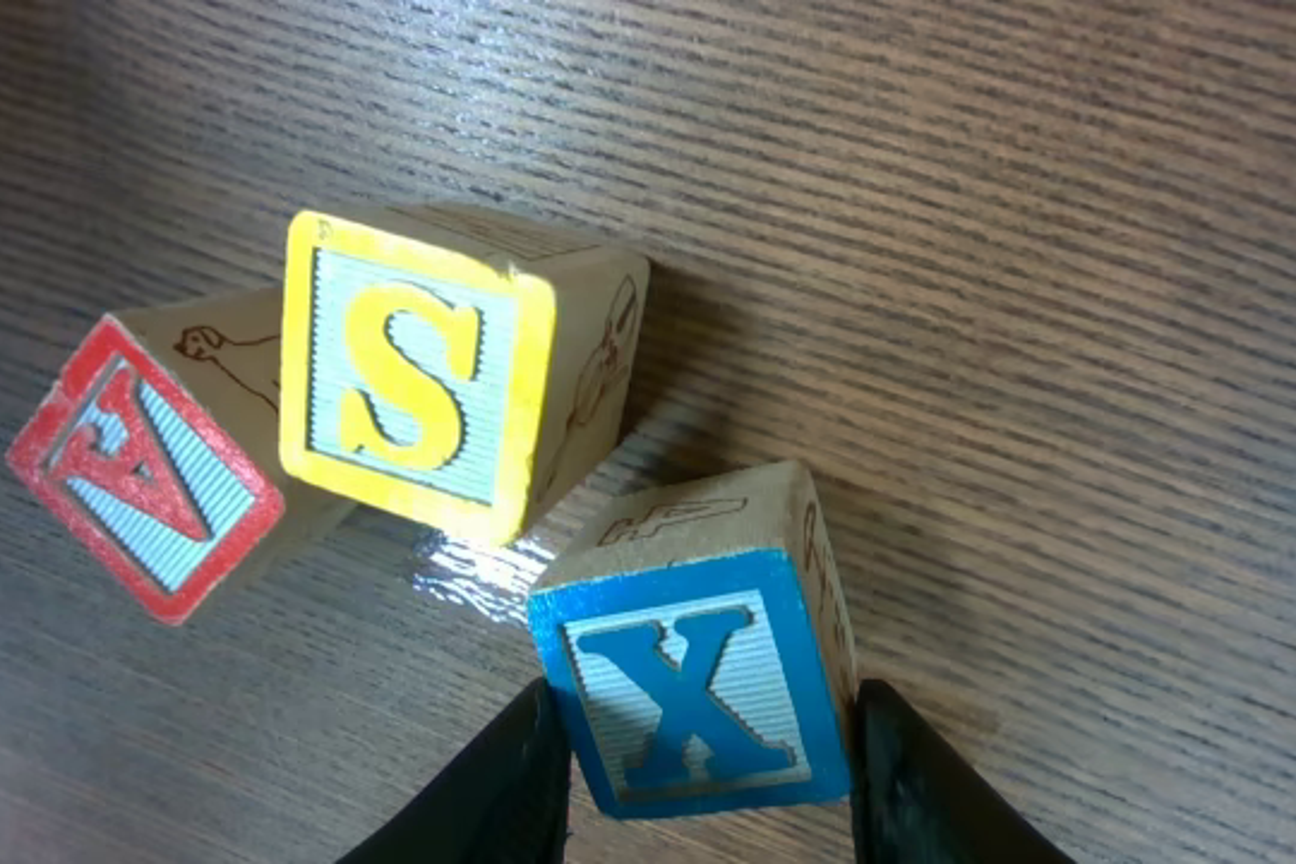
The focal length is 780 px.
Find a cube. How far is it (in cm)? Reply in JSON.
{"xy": [685, 603], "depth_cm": 7.9}
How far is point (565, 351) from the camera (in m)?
0.08
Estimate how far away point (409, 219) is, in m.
0.08
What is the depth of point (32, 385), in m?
0.13
